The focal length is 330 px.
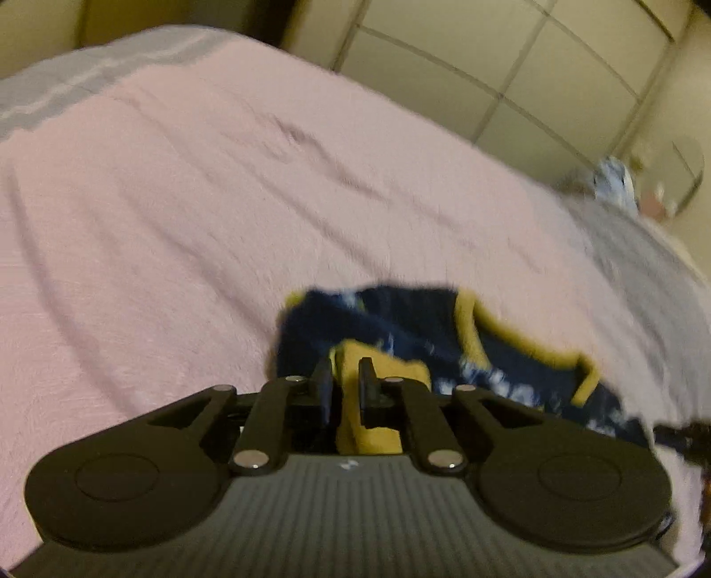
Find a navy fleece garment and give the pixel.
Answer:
(400,320)

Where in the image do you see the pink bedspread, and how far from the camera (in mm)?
[178, 222], 237 mm

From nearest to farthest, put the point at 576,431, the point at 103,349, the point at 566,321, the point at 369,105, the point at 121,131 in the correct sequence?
the point at 576,431, the point at 103,349, the point at 121,131, the point at 566,321, the point at 369,105

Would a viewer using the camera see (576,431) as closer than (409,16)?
Yes

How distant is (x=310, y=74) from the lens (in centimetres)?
63.5

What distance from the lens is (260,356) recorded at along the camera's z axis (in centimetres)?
19.5

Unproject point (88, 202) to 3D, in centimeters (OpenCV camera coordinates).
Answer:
(-22.3, -7.4, 20.6)

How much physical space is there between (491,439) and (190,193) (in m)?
0.29

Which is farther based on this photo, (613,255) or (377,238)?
(613,255)

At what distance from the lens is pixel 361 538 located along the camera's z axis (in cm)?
4.1

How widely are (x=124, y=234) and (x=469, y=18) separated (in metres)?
1.83

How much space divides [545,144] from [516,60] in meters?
0.55

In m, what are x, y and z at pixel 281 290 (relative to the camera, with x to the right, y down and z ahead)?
(-0.052, 0.000, 0.237)

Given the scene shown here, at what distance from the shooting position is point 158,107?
13.33 inches

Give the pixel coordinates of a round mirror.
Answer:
(687, 169)

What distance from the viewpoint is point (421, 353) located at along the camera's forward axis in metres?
0.20

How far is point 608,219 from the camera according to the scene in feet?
2.62

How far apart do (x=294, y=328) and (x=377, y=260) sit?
14.0 centimetres

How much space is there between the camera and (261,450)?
6.2 cm

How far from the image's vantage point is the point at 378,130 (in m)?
0.56
